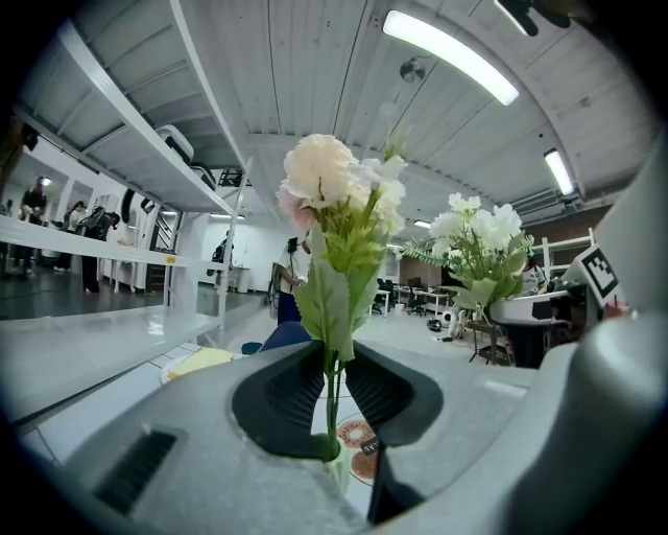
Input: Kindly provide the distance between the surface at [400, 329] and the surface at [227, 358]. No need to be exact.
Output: 3.7 m.
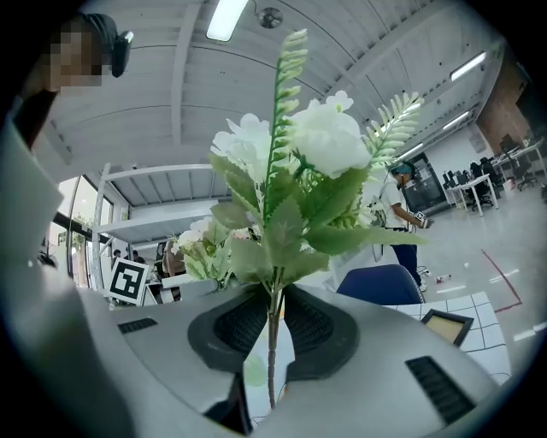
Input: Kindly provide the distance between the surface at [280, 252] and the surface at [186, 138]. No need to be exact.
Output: 2.2 m.
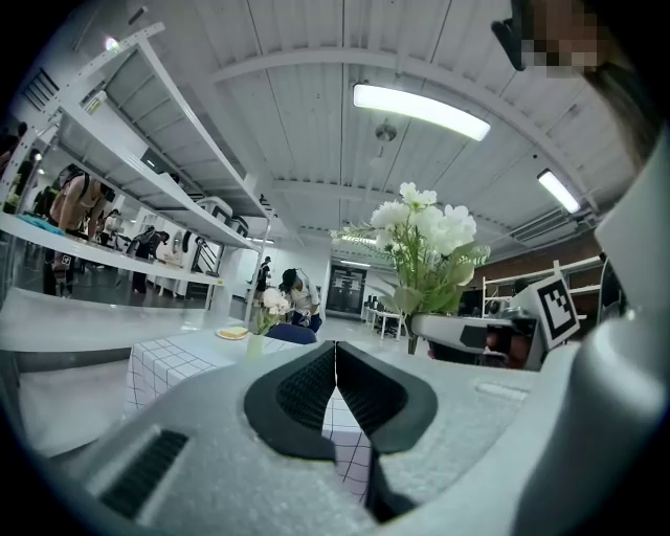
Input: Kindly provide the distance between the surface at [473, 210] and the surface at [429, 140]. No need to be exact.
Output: 1.8 m.
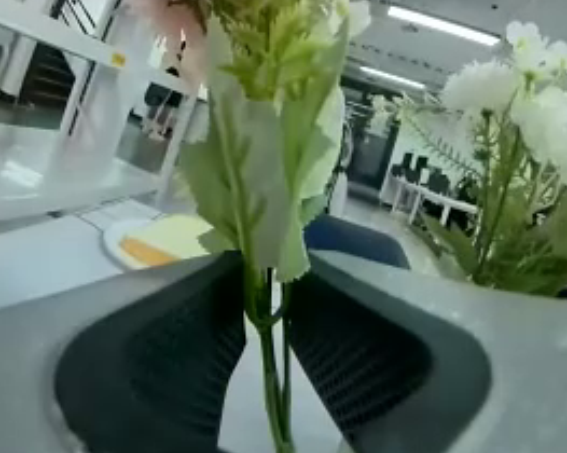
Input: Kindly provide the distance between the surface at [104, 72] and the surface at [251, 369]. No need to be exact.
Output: 1.6 m.
